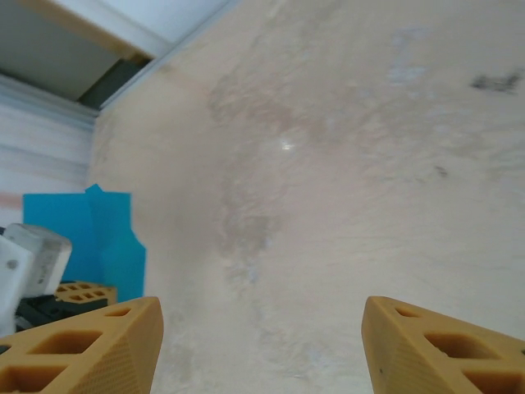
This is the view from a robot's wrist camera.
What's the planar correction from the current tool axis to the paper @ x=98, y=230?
Shift 15.8 cm to the left and 9.6 cm down.
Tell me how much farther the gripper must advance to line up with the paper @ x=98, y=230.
Something like 18.9 cm.
